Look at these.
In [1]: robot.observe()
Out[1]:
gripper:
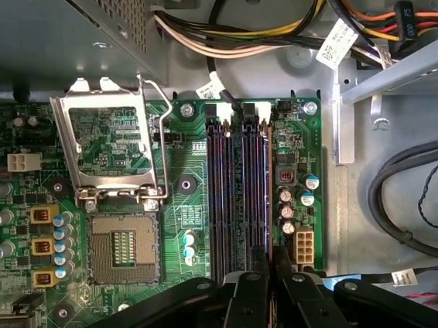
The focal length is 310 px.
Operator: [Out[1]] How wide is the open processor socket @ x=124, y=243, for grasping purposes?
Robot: Probably around 1.6 inches.
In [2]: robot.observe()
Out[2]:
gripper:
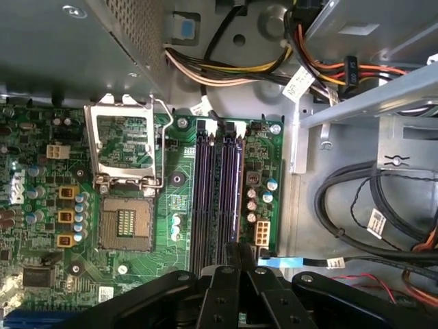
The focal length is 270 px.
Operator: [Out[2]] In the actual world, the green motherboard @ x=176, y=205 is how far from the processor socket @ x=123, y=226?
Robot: About 1.8 inches.
